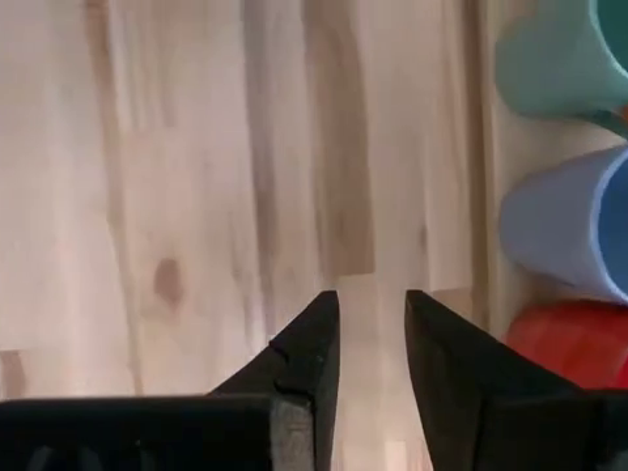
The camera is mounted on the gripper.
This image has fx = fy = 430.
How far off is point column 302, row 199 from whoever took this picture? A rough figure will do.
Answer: 32 cm
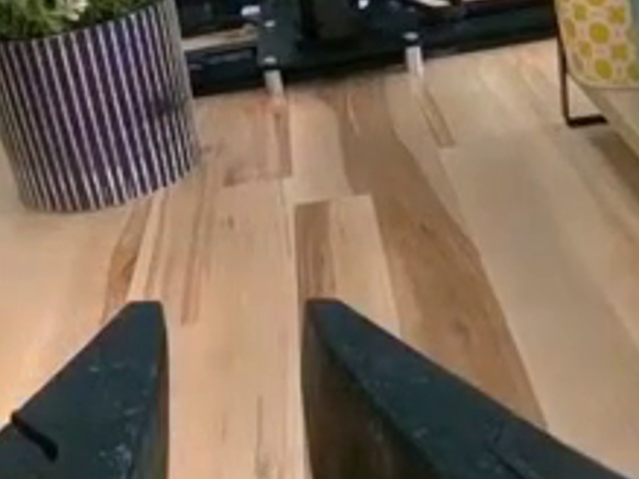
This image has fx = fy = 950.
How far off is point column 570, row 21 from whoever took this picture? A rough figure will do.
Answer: 52 cm
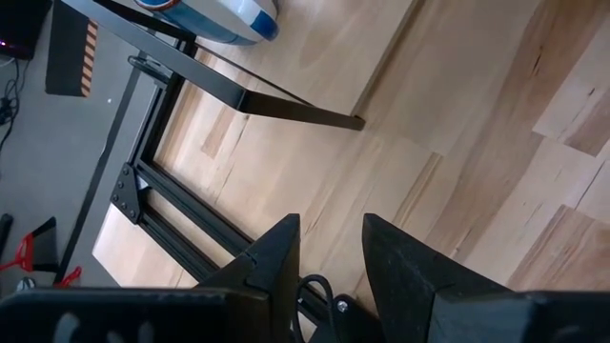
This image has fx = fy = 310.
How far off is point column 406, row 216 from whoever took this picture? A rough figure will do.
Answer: 28 cm
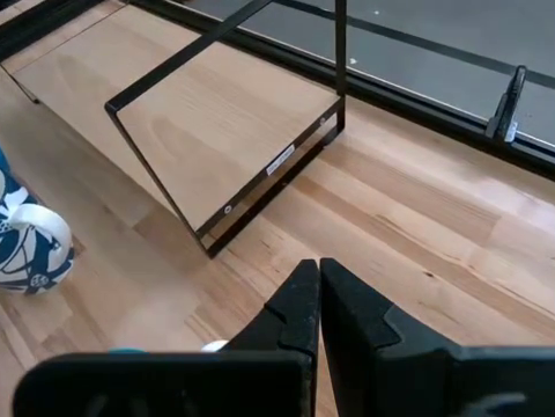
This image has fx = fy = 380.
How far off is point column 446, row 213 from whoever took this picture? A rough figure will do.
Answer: 33 cm
